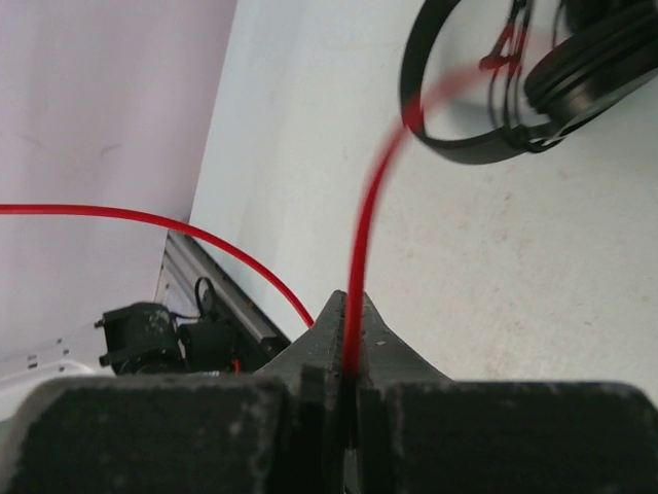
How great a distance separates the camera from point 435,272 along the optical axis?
335 millimetres

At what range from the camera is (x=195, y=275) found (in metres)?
0.69

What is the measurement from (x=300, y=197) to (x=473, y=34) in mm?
237

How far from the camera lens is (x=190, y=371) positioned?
51.5cm

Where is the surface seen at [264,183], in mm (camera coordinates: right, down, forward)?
(-78, -77, 548)

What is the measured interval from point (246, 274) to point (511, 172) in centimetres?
37.2

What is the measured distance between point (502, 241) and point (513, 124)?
8.5 cm

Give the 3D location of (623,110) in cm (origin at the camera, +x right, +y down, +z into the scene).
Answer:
(16.5, -7.6, 23.8)

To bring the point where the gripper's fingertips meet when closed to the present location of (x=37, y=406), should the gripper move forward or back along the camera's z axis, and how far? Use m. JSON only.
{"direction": "back", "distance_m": 0.114}

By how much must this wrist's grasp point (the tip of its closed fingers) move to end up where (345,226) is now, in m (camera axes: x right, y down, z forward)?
(0.010, -0.037, 0.273)

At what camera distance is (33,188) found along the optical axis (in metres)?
0.67

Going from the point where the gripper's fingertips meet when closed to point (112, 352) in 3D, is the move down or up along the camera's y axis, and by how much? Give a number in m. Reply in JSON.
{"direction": "down", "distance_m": 0.089}

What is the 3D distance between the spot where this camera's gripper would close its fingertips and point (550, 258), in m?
0.17

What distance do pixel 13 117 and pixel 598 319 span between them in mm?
727

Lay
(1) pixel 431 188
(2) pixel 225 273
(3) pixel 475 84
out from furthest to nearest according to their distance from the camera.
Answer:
(2) pixel 225 273
(1) pixel 431 188
(3) pixel 475 84

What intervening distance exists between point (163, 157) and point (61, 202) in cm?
16.7

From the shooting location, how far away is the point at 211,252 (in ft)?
2.15

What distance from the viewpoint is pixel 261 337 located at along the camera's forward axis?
0.52 m

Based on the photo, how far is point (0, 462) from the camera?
0.105 ft

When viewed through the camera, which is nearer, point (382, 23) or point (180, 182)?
point (382, 23)

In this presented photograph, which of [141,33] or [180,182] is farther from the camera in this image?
[180,182]

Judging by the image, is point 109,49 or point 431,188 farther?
point 109,49

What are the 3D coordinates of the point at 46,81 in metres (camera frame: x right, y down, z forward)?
(-0.388, -0.227, 0.623)

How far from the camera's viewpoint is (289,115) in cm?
51.4

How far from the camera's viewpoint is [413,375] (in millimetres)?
78

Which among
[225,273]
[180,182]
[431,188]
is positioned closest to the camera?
[431,188]

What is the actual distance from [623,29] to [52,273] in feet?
2.62
